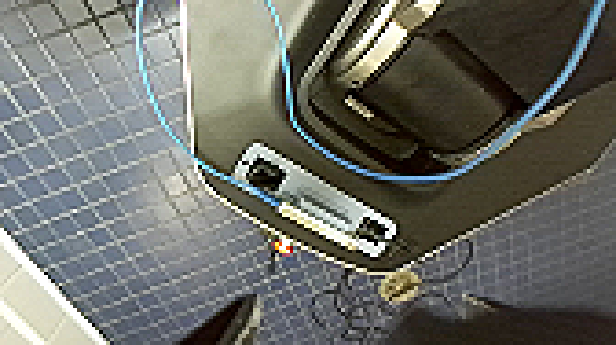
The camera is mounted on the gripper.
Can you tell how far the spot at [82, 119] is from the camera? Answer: 61.8 centimetres
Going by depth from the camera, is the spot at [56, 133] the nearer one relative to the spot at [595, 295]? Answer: Yes
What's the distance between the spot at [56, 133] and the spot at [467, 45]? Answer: 70.1 centimetres
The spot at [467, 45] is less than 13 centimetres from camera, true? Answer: No
